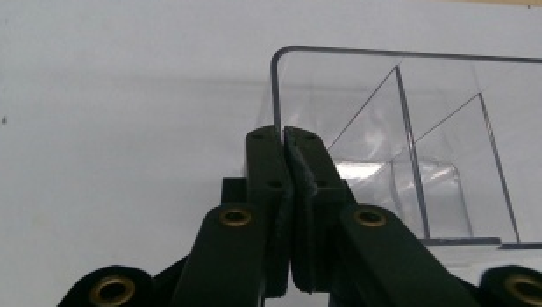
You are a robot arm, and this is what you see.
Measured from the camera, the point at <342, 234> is 7.3 centimetres away.
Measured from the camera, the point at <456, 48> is 26.3 centimetres away.
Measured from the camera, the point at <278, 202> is 8.3 centimetres away.
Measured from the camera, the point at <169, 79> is 22.1 centimetres away.
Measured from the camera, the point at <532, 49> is 27.2 centimetres away.
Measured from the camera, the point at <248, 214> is 7.6 centimetres away.
